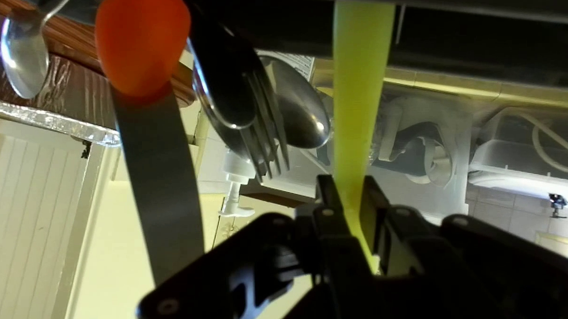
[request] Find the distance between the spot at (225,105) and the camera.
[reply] Around 15.2 cm.
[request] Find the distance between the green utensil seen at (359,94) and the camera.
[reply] Around 13.5 cm.
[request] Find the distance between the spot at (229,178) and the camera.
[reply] Around 30.0 cm.
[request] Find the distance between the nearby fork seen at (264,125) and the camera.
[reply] Around 17.1 cm.
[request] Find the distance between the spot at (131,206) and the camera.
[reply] Around 65.3 cm.
